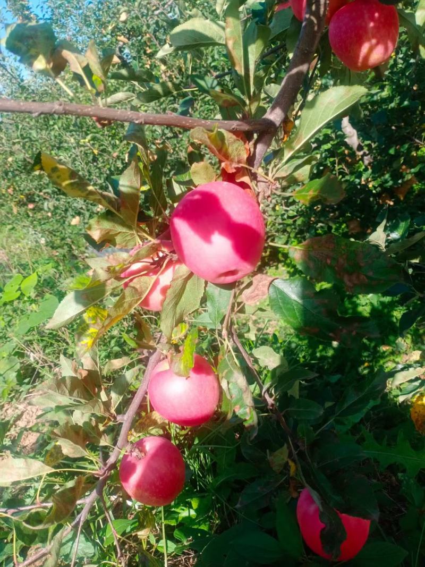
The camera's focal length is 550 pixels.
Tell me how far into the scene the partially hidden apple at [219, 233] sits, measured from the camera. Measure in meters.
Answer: ~0.406 m
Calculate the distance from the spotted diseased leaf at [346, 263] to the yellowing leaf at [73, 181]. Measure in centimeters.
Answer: ~21.2 cm
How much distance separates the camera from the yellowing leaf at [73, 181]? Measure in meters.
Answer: ~0.371 m
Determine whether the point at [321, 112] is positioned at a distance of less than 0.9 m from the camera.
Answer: yes
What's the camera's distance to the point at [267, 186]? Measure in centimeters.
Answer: ~46.1 cm
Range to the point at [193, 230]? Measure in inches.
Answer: ~16.1 in
